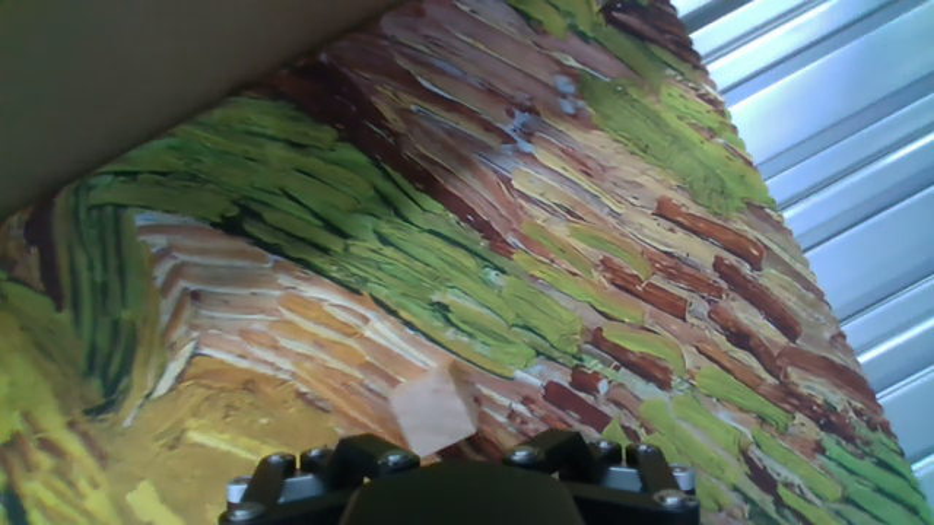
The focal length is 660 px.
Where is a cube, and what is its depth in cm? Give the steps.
Pixel: (432, 406)
Edge pixels: (420, 375), (454, 442)
Size in the image = sqrt((454 - 420)^2 + (442 - 375)^2) = 75 px
True size ≈ 3.3 cm
Depth = focal length * true size / size in the image = 660 * 3.3 / 75 = 29.0 cm
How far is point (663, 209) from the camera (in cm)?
32.0
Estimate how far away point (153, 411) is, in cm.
32.6
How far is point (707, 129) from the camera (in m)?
0.319
